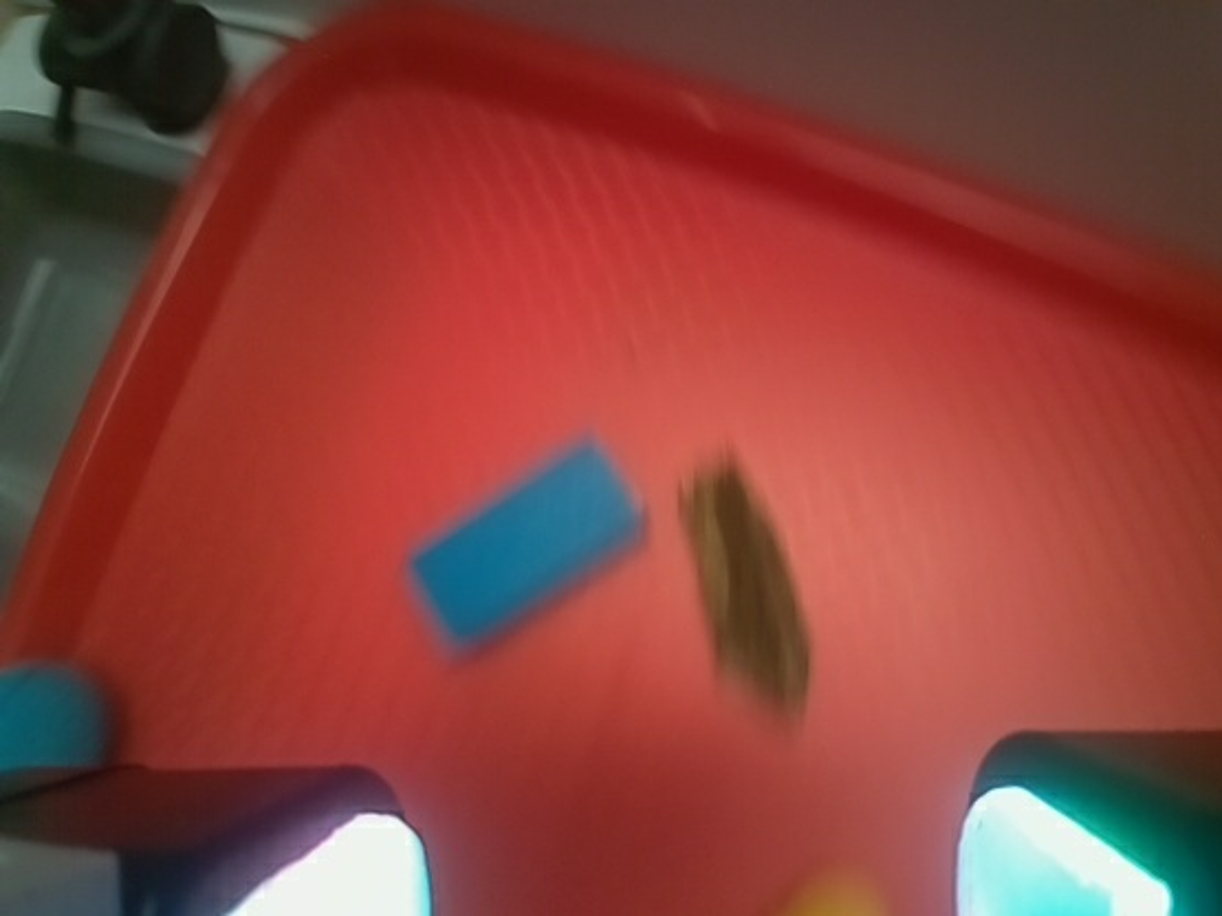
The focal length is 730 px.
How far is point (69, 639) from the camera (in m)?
0.202
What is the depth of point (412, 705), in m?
0.195
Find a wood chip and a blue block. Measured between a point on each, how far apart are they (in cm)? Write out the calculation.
Wood chip: pixel (747, 582), depth ≈ 19.5 cm
Blue block: pixel (531, 544), depth ≈ 19.3 cm
Gap across the image ≈ 5.8 cm
Depth gap = 19.5 - 19.3 = 0.2 cm
Straight-line distance = √(gap across the image² + depth gap²) = √(5.8² + 0.2²) = 5.8 cm
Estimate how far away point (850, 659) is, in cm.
19.3
